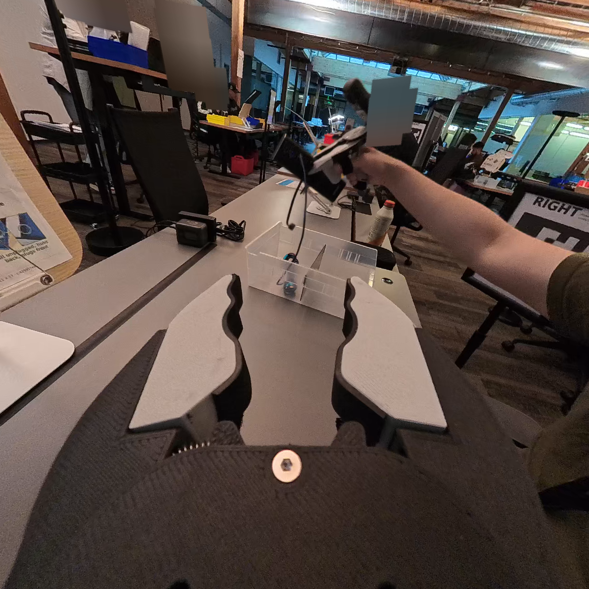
the hub seen at (294, 159) camera depth (m):
0.500
depth reading for the point at (392, 50) (m):
4.640
the worktop seen at (127, 286)-the point at (319, 456) closer to camera:
point at (319, 456)
the point at (10, 166) observed depth (m):
0.274
range delta the point at (79, 188) minus the point at (381, 341) (m):
2.561
the hub seen at (294, 159) → the worktop seen at (127, 286) length (m):
0.432
